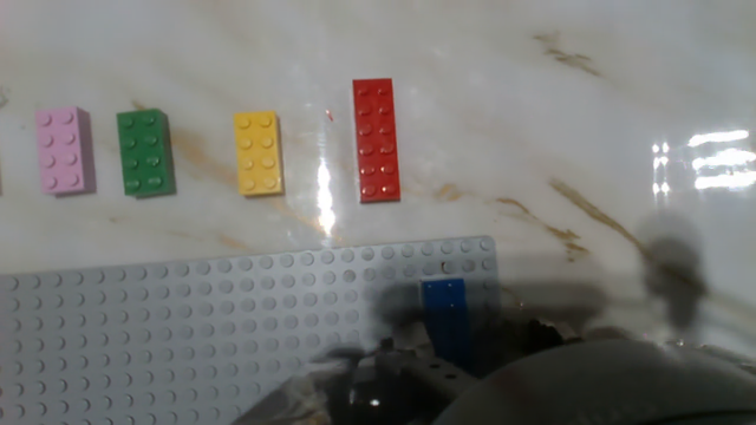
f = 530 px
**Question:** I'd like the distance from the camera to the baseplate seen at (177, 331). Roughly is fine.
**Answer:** 21 centimetres

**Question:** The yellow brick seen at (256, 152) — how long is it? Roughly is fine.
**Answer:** 3 centimetres

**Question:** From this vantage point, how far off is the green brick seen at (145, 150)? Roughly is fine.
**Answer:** 21 centimetres

